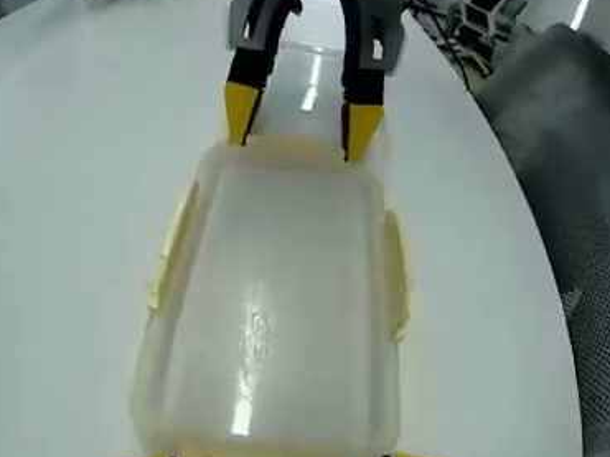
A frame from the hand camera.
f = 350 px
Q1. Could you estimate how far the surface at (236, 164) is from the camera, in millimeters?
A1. I'd say 216 millimeters.

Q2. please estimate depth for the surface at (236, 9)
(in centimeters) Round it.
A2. The surface at (236, 9) sits about 17 centimeters away.

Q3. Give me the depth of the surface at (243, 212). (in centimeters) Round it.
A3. About 19 centimeters from the camera.

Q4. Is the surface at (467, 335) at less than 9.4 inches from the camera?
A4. Yes

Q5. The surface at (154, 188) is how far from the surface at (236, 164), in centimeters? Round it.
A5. About 5 centimeters.

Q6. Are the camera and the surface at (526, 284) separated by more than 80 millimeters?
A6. Yes

